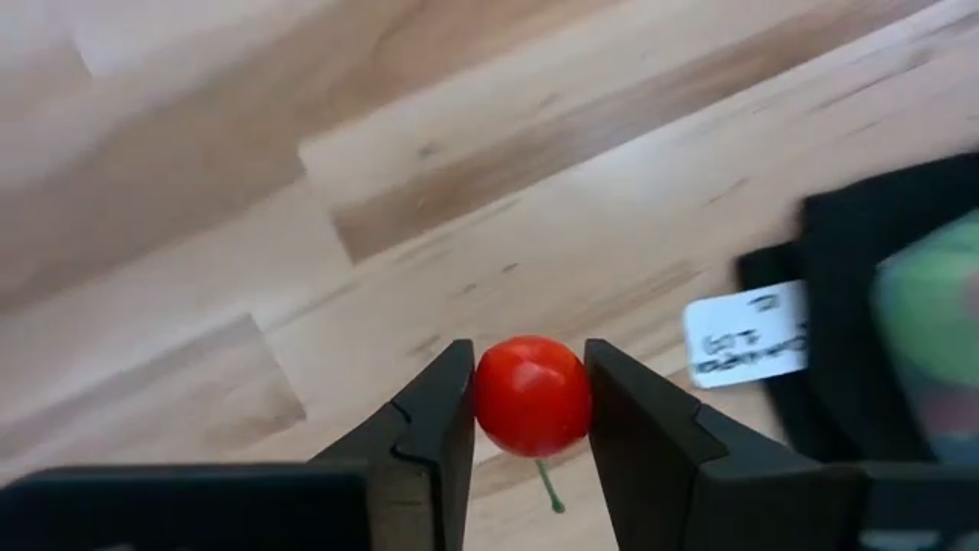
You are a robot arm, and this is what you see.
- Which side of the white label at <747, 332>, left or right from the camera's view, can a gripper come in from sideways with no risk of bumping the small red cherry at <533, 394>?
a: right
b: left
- a
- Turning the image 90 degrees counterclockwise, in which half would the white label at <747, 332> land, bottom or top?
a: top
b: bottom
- a
